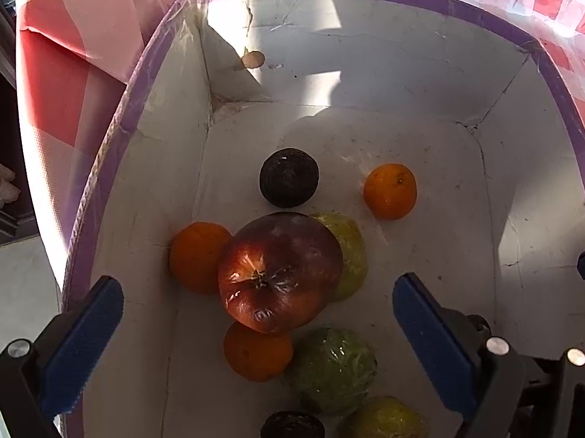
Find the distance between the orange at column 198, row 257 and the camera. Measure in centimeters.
Around 18.7 cm.

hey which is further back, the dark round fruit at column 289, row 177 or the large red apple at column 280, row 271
I'd go with the dark round fruit.

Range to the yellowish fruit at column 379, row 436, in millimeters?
About 145 mm from the camera.

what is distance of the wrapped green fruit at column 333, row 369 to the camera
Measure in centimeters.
I'd estimate 16.4 cm.

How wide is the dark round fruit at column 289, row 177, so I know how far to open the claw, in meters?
Probably around 0.043 m.

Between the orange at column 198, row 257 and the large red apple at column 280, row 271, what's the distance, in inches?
roughly 2.4 in

